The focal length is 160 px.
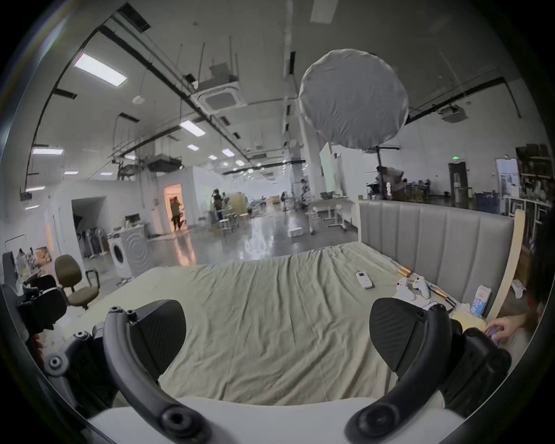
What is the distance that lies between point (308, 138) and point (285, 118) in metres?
1.621

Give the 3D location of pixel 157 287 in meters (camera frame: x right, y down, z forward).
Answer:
(-0.835, 0.452, 0.878)

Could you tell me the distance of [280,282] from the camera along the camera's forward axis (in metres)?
0.856

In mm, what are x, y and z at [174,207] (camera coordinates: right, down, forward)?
(-4890, -686, 6774)

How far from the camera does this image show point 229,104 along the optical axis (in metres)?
3.064

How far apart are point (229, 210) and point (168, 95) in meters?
5.194

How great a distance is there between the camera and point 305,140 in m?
5.993

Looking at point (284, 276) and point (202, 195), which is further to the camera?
point (202, 195)

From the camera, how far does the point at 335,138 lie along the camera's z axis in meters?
1.239

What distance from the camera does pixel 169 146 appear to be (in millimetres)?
6254

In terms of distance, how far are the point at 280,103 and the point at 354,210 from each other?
579.3 centimetres

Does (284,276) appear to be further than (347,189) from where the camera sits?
No

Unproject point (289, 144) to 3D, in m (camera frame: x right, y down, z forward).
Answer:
(0.577, -3.935, 7.670)

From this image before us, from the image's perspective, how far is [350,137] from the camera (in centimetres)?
115.9

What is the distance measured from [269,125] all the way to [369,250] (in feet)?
27.824

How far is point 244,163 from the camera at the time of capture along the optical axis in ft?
26.286

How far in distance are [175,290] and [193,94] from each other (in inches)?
138.30

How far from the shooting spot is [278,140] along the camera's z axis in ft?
26.193

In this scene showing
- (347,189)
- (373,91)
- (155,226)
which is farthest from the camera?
(155,226)

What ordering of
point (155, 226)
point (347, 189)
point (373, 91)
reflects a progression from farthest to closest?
point (155, 226) → point (347, 189) → point (373, 91)

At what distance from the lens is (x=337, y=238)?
3.030 meters

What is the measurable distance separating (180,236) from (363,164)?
6350 mm

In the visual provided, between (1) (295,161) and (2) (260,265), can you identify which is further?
(1) (295,161)
